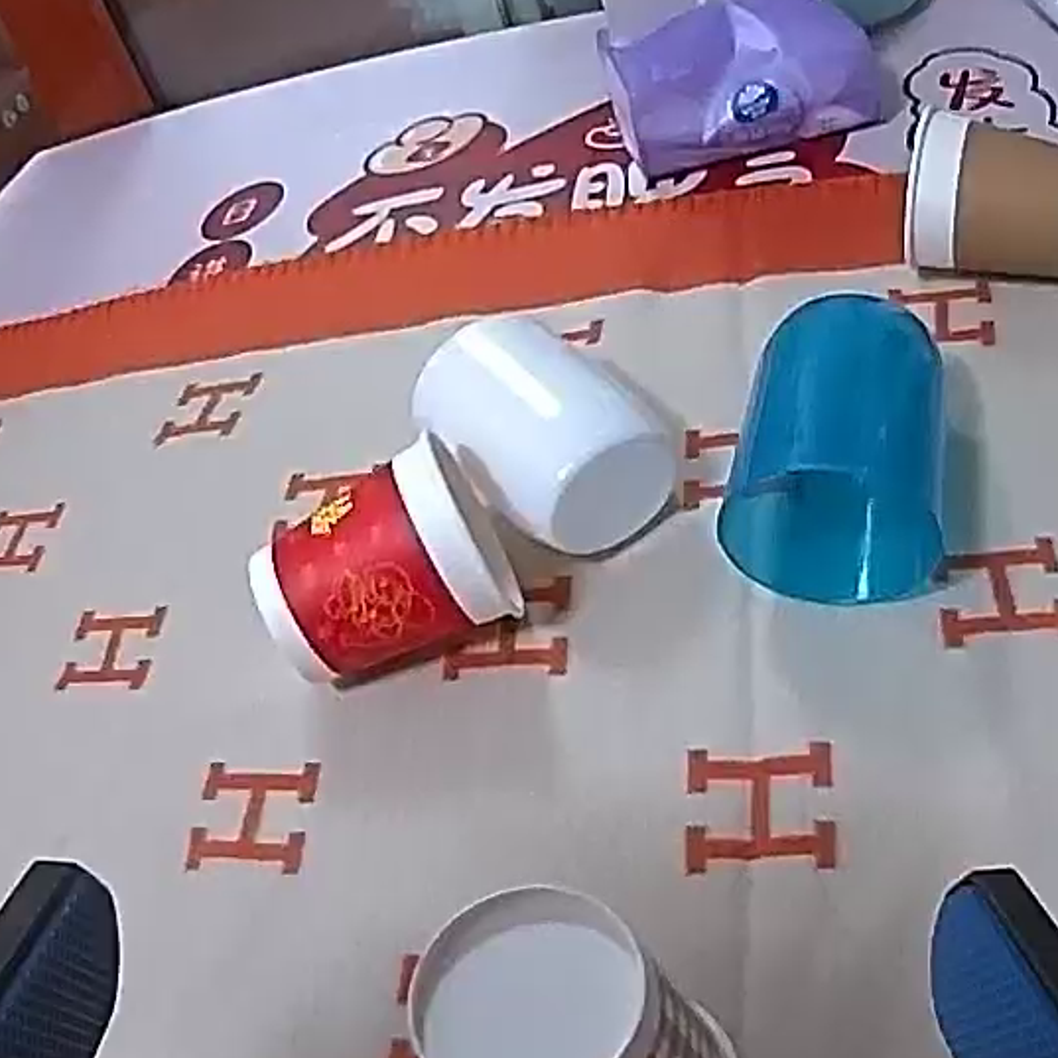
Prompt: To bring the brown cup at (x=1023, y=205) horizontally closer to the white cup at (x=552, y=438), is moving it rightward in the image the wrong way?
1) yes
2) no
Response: 1)

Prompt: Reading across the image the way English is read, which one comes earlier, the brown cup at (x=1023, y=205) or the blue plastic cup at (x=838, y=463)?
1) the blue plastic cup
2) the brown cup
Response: 1)

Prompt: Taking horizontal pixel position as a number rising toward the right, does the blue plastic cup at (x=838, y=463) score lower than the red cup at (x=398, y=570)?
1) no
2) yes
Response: 1)

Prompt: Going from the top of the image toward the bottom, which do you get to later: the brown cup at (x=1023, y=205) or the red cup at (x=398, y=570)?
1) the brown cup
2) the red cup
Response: 2)

